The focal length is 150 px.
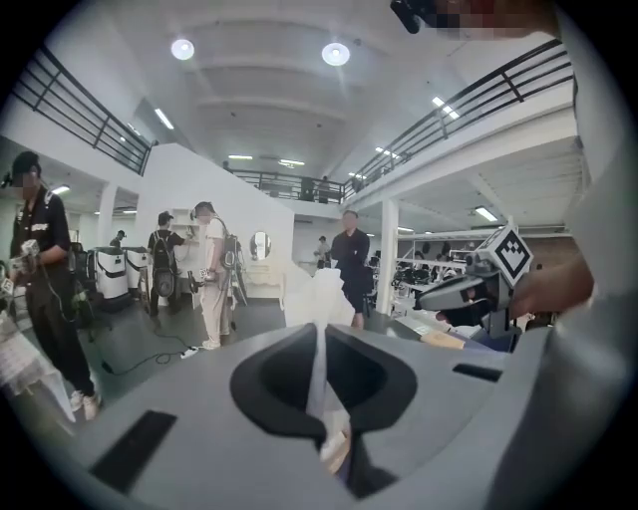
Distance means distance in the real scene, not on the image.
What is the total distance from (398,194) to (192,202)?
4255 millimetres

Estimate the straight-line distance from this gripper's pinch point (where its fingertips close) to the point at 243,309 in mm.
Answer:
3163

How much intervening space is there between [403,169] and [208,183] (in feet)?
12.944

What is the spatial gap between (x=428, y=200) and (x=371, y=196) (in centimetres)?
156.8

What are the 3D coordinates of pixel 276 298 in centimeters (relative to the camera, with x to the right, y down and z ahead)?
(-100.3, 112.4, 345.9)

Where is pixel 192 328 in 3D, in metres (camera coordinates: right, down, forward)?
(-1.847, 1.130, 1.690)

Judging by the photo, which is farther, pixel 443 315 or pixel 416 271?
pixel 416 271

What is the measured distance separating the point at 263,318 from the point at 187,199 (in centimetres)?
293.2

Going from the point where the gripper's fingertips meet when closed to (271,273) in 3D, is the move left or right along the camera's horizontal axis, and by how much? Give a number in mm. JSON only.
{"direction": "left", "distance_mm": 962}

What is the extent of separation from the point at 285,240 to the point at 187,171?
2.779 metres

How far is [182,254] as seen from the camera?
7.920 ft

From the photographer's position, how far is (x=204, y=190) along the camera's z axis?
2.655 m

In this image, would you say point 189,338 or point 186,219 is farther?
point 186,219

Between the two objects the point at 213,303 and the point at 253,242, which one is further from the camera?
the point at 253,242

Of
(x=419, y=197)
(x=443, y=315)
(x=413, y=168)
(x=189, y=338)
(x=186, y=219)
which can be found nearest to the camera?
(x=443, y=315)

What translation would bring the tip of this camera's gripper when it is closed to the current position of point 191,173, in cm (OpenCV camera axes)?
(-279.7, -178.2, 239.9)

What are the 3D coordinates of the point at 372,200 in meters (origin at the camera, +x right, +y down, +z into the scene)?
(1.331, -1.265, 3.479)

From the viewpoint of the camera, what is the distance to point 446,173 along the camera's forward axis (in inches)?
64.37

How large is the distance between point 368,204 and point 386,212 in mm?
810

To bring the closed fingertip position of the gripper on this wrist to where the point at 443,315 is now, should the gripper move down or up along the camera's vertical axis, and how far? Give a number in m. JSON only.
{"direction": "down", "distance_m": 0.056}

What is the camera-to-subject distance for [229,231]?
2908mm

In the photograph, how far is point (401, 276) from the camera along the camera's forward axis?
8.967ft

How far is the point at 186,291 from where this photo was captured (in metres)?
2.701

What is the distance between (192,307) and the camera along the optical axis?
2.291m

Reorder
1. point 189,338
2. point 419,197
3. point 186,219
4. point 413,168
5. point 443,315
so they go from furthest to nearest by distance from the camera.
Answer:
point 419,197, point 186,219, point 413,168, point 189,338, point 443,315

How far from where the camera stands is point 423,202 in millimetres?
3511

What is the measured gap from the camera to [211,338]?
143.6 centimetres
